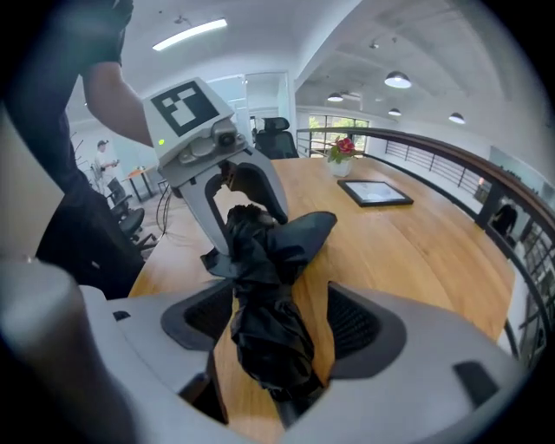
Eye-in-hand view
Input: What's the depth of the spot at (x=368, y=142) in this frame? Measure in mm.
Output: Maybe 4466 mm.
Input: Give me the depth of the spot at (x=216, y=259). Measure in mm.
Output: About 136 mm.
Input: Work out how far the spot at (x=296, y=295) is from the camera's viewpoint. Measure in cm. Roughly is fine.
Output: Depth: 15 cm.
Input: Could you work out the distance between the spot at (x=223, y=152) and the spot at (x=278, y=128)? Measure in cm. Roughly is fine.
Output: 144 cm or so.
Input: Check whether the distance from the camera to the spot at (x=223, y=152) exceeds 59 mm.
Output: yes
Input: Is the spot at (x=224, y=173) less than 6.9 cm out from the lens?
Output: no
